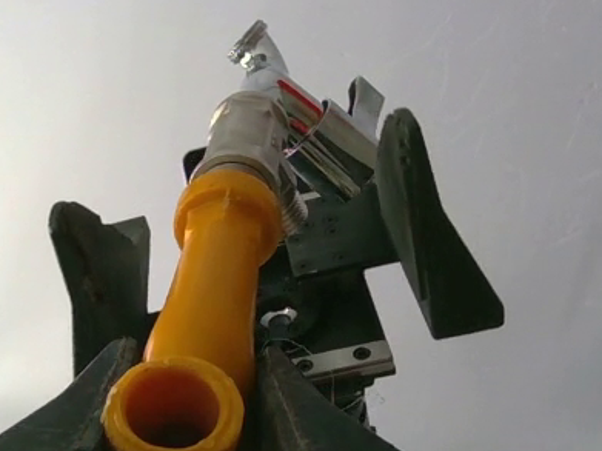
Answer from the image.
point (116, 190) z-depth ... 753 millimeters
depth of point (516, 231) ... 663 millimeters
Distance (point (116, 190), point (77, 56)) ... 155 millimeters
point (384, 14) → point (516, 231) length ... 240 millimeters
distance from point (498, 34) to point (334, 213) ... 430 millimeters
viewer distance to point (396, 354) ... 707 millimeters
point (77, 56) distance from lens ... 738 millimeters
